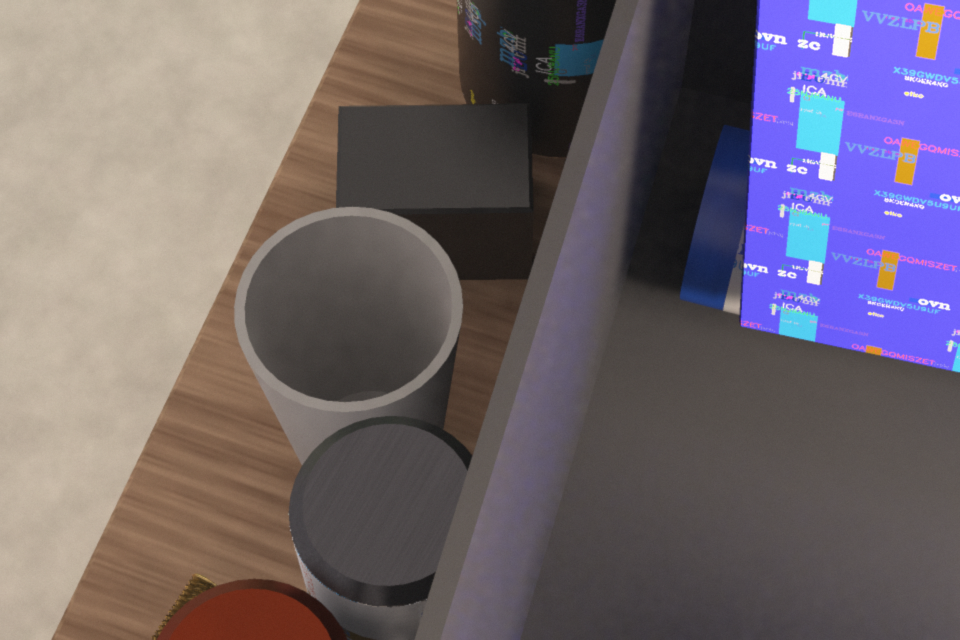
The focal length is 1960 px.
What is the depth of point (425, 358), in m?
0.63
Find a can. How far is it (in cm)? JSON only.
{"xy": [376, 521], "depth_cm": 51.0}
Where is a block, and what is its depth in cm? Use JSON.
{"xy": [446, 178], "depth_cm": 65.0}
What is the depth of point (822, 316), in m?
0.59
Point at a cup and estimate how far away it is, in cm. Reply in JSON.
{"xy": [350, 322], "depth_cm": 62.9}
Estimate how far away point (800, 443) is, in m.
0.66
